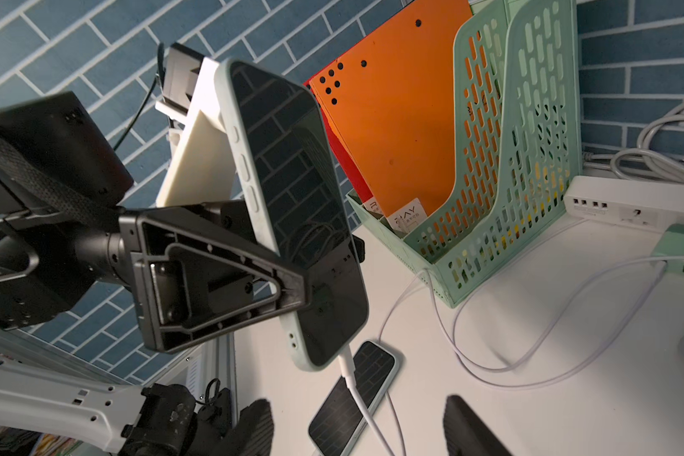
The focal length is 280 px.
From where the fingers are now, what move reaches the phone located at 292,212? Give all three directions. Answer in centimeters.
2.9 cm to the left, 4.1 cm up, 6.5 cm forward.

What left-right shift would put the TCP in line with the power strip located at 659,204? Answer in centimeters.
34.5 cm to the right.

What is the depth gap between the gripper fingertips and the power strip located at 659,204, along the approach direction only? Answer in centimeters.
24.4 cm.

